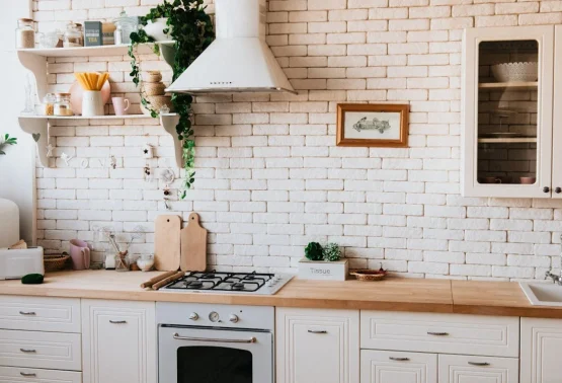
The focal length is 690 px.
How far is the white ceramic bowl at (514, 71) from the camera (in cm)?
347.9
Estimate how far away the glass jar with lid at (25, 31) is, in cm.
415.2
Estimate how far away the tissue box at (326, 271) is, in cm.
387.9
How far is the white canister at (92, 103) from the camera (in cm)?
412.1
